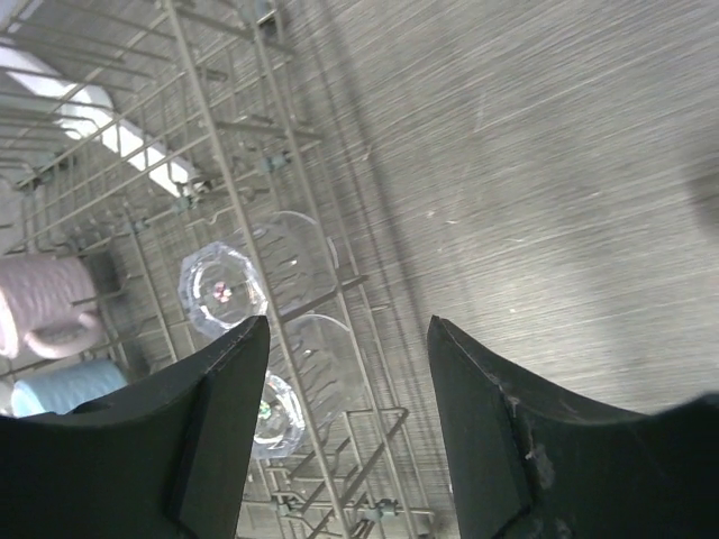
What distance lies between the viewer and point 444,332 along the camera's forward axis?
0.13 meters

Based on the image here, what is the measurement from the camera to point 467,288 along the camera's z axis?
0.34m

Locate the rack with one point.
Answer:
(348,416)

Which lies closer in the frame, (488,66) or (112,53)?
(488,66)

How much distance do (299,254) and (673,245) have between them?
0.24 m

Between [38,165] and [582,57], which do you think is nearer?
[582,57]

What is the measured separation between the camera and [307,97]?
37.1 cm

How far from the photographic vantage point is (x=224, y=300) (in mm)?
279

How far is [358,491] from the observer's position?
1.402ft

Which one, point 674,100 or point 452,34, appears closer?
point 674,100

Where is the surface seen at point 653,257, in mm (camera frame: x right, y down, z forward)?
(196, -11, 285)

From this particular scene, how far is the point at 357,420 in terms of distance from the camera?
41.4 cm

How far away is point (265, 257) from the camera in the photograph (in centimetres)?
28.2

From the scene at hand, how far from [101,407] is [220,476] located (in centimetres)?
3.5

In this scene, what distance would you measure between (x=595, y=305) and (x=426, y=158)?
0.529ft

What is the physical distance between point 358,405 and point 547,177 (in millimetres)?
251

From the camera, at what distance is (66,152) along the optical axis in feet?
1.62

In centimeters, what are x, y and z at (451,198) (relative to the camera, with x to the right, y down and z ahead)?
(7.4, -5.8, 33.5)
